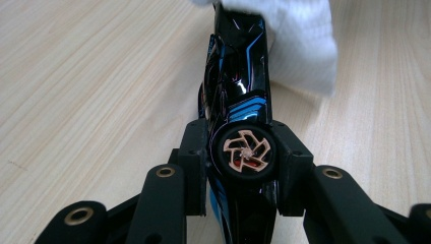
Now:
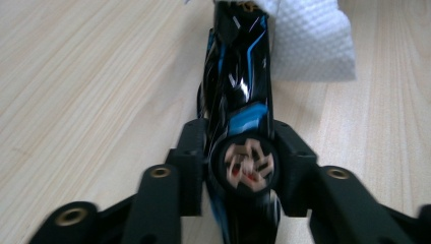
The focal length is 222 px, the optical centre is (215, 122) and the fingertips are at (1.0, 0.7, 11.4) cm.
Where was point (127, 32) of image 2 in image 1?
[131, 47]
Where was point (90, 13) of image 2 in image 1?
[97, 29]
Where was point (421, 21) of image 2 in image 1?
[425, 45]
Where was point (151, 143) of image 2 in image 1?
[149, 160]
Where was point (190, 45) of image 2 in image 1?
[192, 62]
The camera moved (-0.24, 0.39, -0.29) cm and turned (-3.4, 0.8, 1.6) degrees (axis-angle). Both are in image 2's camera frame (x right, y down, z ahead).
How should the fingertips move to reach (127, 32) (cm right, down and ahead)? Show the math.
Match in image 1: (131, 47)
Lens distortion: small
Corrected for the turn = (131, 47) rotated by (3.4, -0.8, -1.6) degrees = (123, 34)
Disparity in x = 123 − 127 = -4 px, too small to triangulate
Depth by eye ≈ 21.0 cm
Right of the camera = (x − centre x) × depth ÷ focal length = (127 − 215) × 21.0 ÷ 222 = -8.3 cm
Down from the camera = (y − centre y) × depth ÷ focal length = (32 − 122) × 21.0 ÷ 222 = -8.5 cm
Offset = (right, down, depth) − fingertips = (-8.3, -8.5, 21.0) − (1.0, 0.7, 11.4) = (-9.3, -9.2, 9.6) cm
Between the fingers? no
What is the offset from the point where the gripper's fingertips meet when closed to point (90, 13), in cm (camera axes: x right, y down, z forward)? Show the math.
Match in image 1: (97, 29)
Lens distortion: small
Corrected for the turn = (97, 29) rotated by (3.4, -0.8, -1.6) degrees = (87, 16)
Disparity in x = 87 − 90 = -3 px, too small to triangulate
Depth by eye ≈ 22.7 cm
Right of the camera ≈ -12.9 cm
Down from the camera ≈ -11.3 cm
Offset = (right, down, depth) − fingertips = (-12.9, -11.3, 22.7) − (1.0, 0.7, 11.4) = (-13.9, -12.0, 11.3) cm
Between the fingers? no
